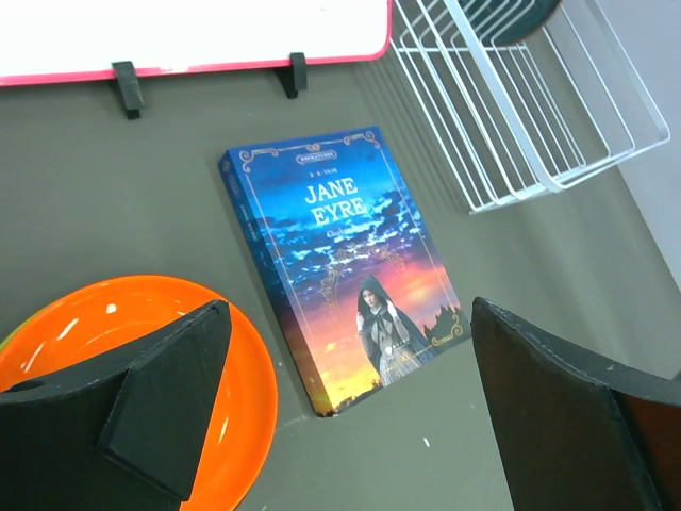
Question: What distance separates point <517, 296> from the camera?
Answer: 0.454 meters

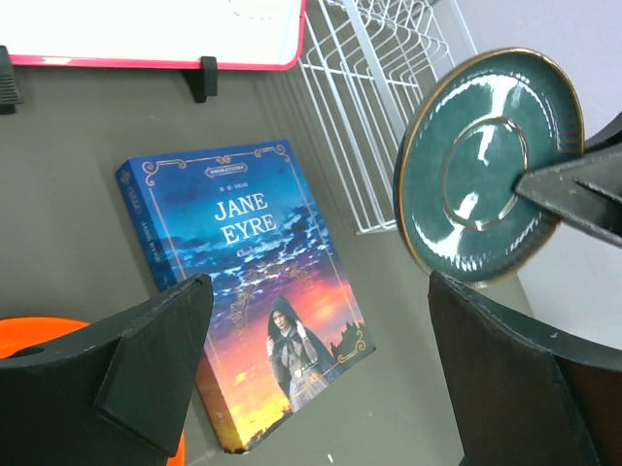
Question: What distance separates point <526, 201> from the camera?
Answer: 0.241 meters

